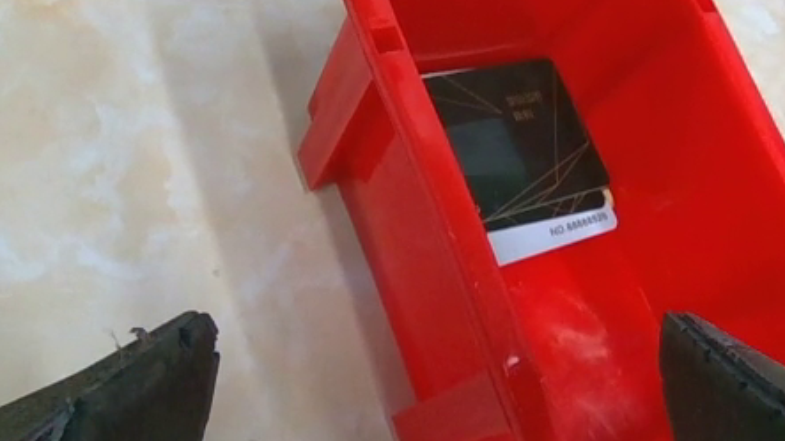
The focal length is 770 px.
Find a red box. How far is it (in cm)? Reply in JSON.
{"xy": [507, 434], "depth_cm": 17.2}
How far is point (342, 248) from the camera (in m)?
0.25
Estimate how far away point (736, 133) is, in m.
0.23
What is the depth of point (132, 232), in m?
0.23
